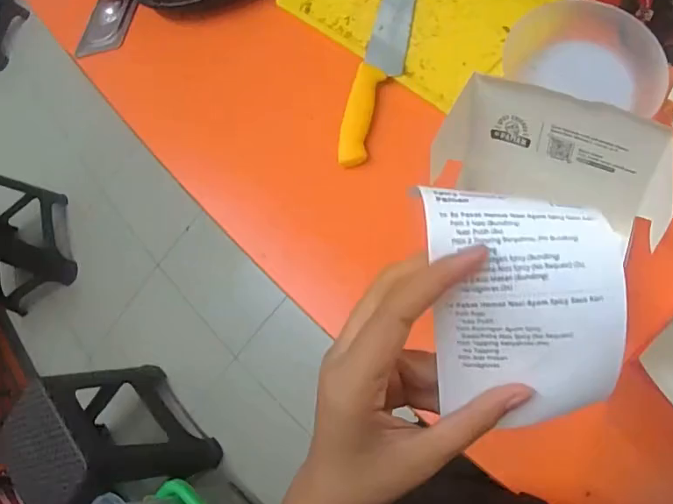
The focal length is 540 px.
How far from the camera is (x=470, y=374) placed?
21.8cm

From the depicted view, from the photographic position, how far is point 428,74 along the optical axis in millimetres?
613

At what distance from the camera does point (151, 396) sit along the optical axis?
4.700 feet

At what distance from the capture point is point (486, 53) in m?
0.61

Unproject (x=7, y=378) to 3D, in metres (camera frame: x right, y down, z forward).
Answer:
(-1.017, 0.354, 1.377)

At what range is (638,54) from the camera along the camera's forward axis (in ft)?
1.59

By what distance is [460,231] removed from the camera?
0.661ft

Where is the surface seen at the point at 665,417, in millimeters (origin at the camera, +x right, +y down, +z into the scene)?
(308, 161, 429)

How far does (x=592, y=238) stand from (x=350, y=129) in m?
0.44

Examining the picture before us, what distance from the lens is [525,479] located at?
1.563 ft

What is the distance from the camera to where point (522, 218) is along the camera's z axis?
20.4 cm

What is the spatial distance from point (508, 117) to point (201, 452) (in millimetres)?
1242

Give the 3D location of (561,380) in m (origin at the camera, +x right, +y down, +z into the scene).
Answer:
(0.092, 0.054, 0.206)

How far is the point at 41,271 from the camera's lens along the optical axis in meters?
1.73
